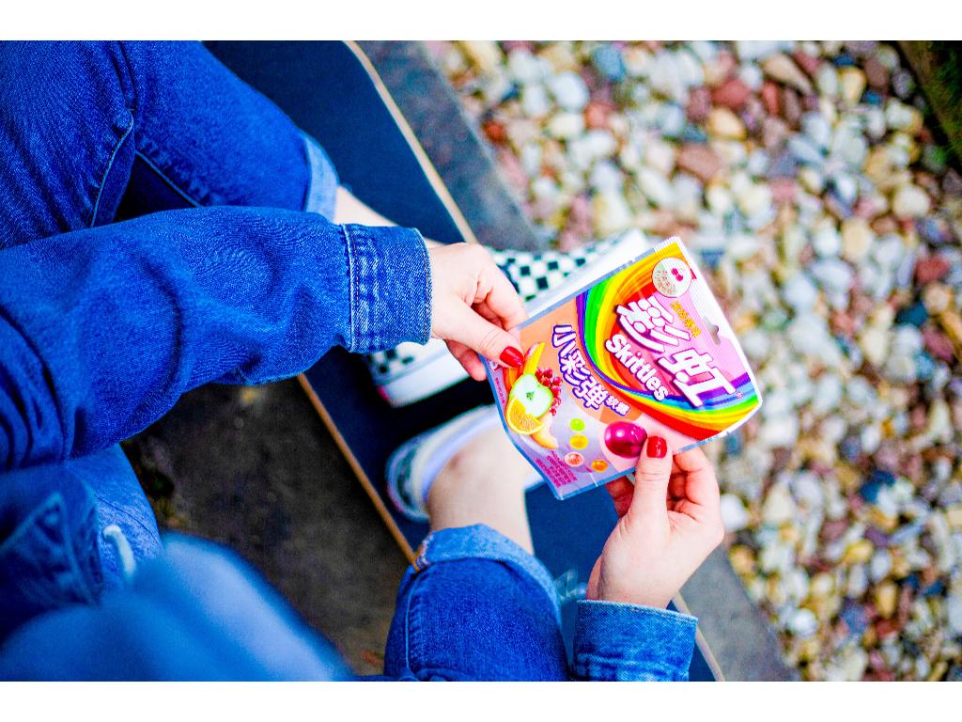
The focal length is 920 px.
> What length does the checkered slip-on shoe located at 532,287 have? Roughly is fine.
28 cm
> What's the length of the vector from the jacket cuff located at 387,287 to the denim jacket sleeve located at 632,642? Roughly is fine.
30 cm
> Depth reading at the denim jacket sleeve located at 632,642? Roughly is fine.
65 cm
